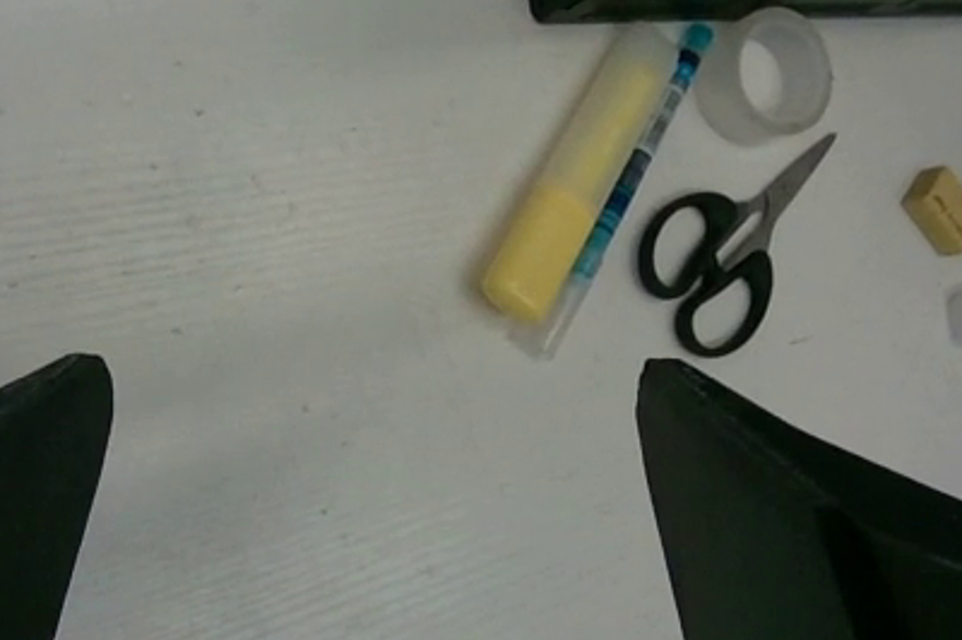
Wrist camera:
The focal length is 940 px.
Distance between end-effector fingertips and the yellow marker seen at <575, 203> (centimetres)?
16.8 cm.
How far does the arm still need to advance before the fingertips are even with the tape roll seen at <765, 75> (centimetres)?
20.0 cm.
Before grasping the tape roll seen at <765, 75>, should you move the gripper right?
Yep.
